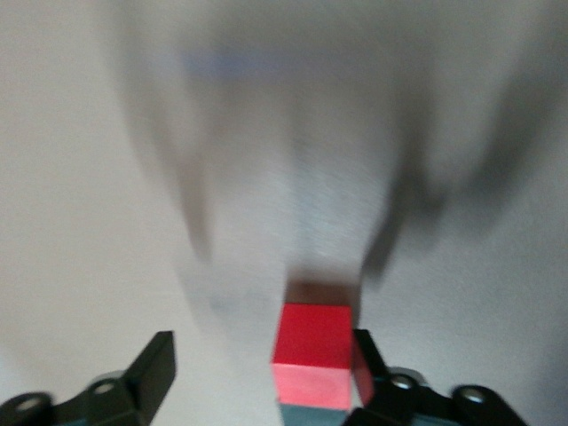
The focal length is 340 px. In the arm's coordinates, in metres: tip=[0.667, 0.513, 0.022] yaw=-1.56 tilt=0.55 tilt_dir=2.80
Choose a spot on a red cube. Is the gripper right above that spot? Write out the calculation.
Red cube: at (312, 355)
Spot straight below the gripper: (276, 295)
Error right in the picture ~ 0.024 m
Error up in the picture ~ 0.006 m (as if seen from straight overhead; perspective puts the point's pixel below the landing spot)
Picture right, in the arm's axes = (cos(yaw), sin(yaw)) = (cos(-1.56), sin(-1.56)) = (0.011, -1.000)
Picture up, in the arm's axes = (-sin(yaw), cos(yaw)) = (1.000, 0.011)
Move = error right * picture right + error up * picture up = 0.024 * (0.011, -1.000) + 0.006 * (1.000, 0.011) = (0.006, -0.024) m
Goal = tip + move = (0.667, 0.513) + (0.006, -0.024) = (0.673, 0.489) m
Distance to move = sqrt(0.006**2 + (-0.024)**2) = 0.025 m
Lined up (within 0.02 m)? 0.025 >= 0.02, so no
